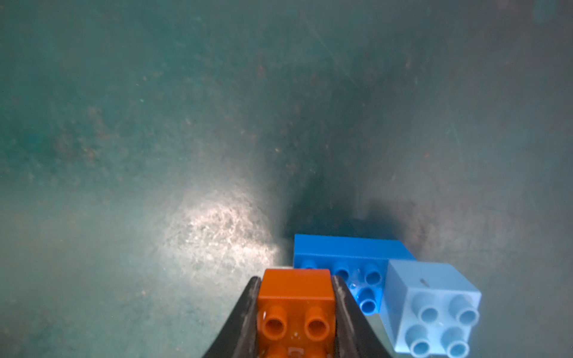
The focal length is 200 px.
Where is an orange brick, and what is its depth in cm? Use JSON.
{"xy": [295, 301], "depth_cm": 7.4}
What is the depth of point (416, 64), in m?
0.104
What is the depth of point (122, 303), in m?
0.134
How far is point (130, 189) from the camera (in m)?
0.118
